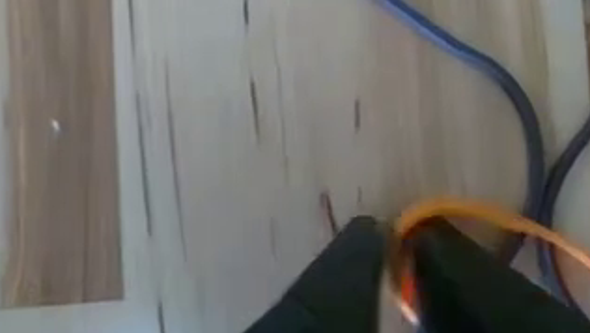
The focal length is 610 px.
dist the surface at (335, 94) to the surface at (140, 128): 34 millimetres
the surface at (335, 94) camera distance: 107 millimetres
the surface at (527, 227) camera depth: 107 millimetres
the surface at (154, 23) camera range: 106 millimetres
the surface at (303, 96) z distance from camera: 107 millimetres
the surface at (303, 96) → the surface at (154, 23) length: 29 millimetres
distance the surface at (126, 2) to the surface at (527, 227): 81 millimetres
